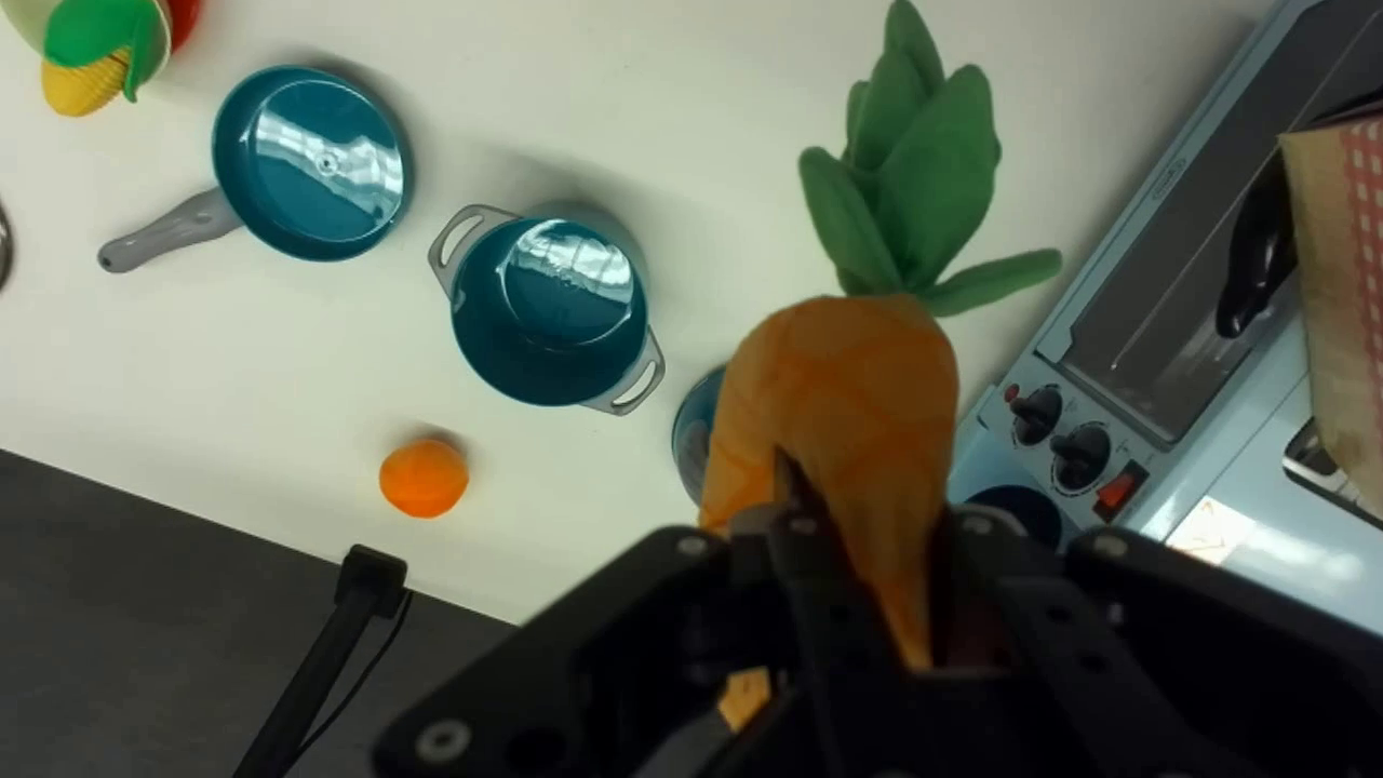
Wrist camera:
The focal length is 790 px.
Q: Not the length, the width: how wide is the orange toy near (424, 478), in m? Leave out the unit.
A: 0.061
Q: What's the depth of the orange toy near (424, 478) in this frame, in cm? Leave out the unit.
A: 54.4
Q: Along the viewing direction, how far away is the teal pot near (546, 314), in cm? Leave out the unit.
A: 52.9
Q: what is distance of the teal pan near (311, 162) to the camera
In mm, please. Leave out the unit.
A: 486
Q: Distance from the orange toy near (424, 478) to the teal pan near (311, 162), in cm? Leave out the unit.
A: 21.4
